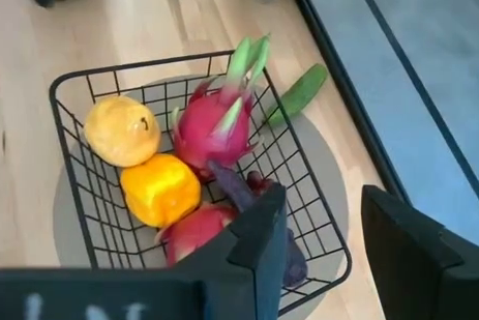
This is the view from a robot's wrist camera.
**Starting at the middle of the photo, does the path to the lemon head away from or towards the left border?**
Towards

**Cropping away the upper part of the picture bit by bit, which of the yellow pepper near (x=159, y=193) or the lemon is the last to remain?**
The yellow pepper

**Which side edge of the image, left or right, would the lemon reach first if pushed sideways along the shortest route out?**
Left

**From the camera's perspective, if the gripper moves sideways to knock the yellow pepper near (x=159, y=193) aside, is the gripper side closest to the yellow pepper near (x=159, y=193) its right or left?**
Left

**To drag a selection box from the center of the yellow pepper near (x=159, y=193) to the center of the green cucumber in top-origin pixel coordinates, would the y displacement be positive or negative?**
Negative

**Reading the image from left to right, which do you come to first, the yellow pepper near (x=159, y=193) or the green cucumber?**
The yellow pepper

